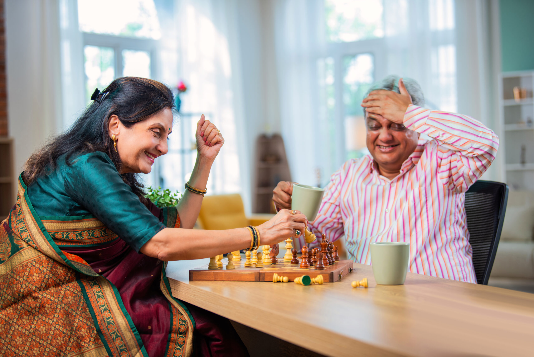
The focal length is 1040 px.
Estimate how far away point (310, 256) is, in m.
2.575
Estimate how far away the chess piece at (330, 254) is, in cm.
264.7
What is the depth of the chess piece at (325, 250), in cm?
258.6
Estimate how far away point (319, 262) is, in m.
2.466
